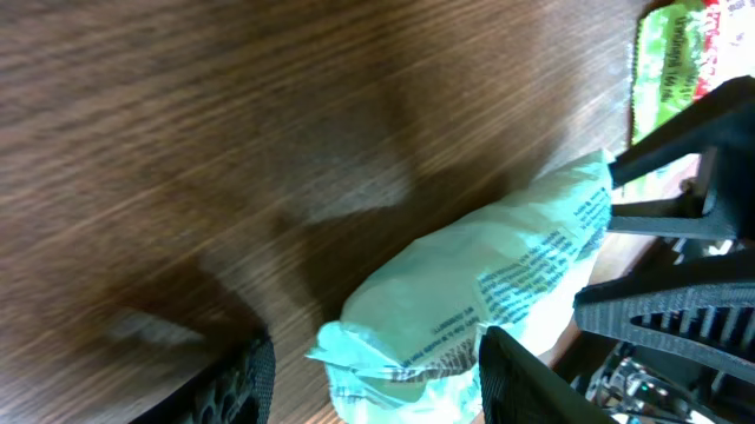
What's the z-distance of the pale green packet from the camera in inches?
6.6
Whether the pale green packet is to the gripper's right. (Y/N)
Y.
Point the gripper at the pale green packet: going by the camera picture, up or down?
up
